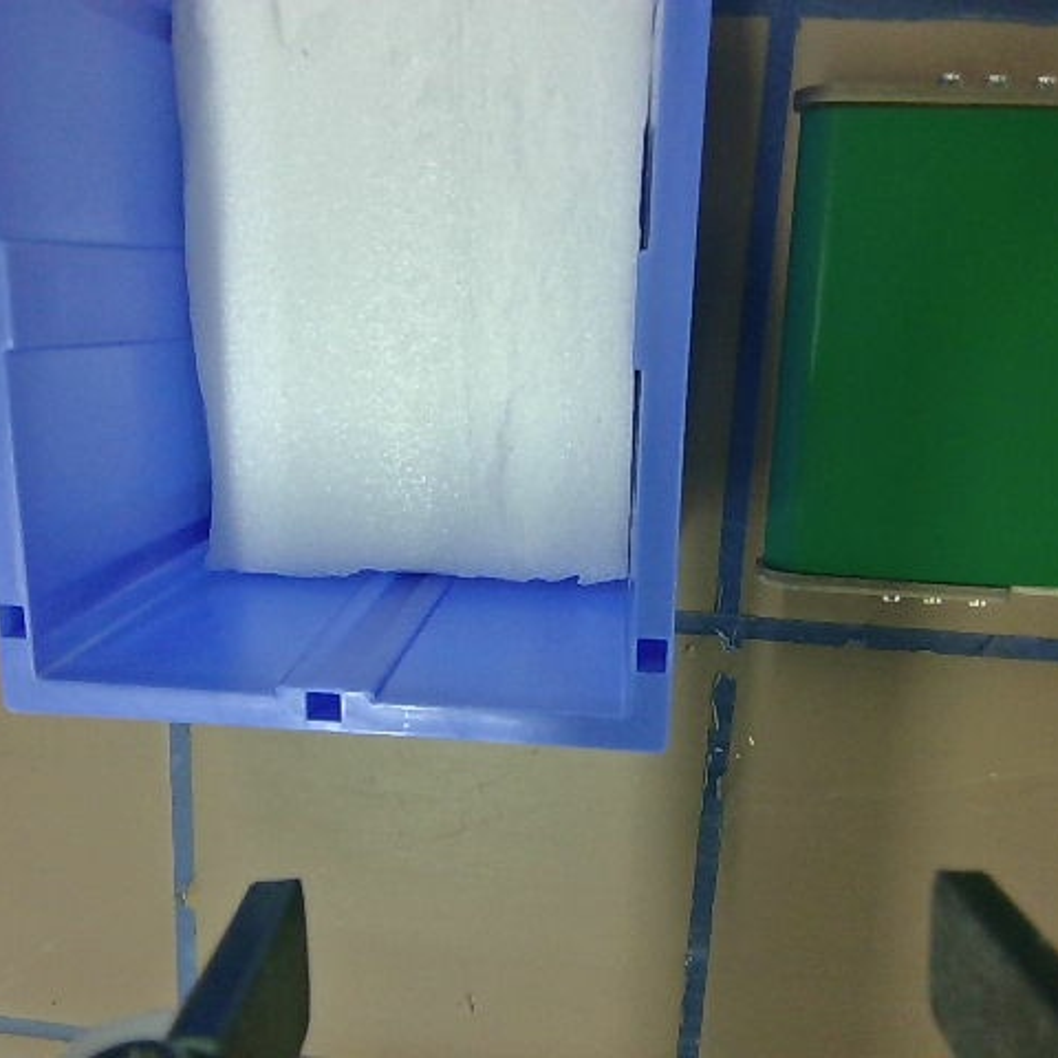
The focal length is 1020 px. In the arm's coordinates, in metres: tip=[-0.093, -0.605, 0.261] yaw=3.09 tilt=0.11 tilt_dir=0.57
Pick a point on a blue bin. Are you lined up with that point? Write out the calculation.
Blue bin: pixel (115, 618)
Spot straight below the gripper: (621, 646)
Gap right in the picture ≈ -0.173 m
Gap up in the picture ≈ -0.003 m
Picture right, in the arm's axes = (cos(yaw), sin(yaw)) = (cos(3.09), sin(3.09)) = (-0.999, 0.052)
Picture up, in the arm's axes = (-sin(yaw), cos(yaw)) = (-0.052, -0.999)
Move = gap right * picture right + gap up * picture up = -0.173 * (-0.999, 0.052) + (-0.003) * (-0.052, -0.999) = (0.173, -0.006) m
Goal = tip + move = (-0.093, -0.605) + (0.173, -0.006) = (0.080, -0.611) m
Distance to move = sqrt(0.173^2 + (-0.006)^2) = 0.173 m
Lined up (within 0.02 m)? 0.173 >= 0.02, so no
